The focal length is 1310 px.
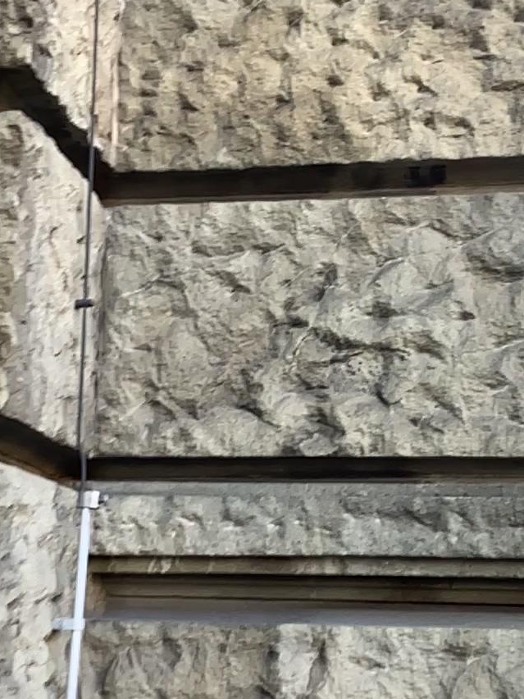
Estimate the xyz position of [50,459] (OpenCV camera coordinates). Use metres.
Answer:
(-0.32, 0.17, 1.99)

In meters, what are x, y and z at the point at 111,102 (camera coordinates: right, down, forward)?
(-0.27, -0.43, 2.31)

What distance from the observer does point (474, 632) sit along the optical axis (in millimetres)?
1971

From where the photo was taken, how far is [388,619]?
2.02 metres

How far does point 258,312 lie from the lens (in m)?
2.19

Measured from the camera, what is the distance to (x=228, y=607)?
208cm

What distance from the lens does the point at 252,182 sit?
2283mm

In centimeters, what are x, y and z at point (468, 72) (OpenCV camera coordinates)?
(35, -47, 221)

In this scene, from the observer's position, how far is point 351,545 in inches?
80.5

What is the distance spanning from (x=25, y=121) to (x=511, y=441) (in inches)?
35.1

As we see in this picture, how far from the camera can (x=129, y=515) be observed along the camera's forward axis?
210 centimetres

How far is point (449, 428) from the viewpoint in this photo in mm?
2085

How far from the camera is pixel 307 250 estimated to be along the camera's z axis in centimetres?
219
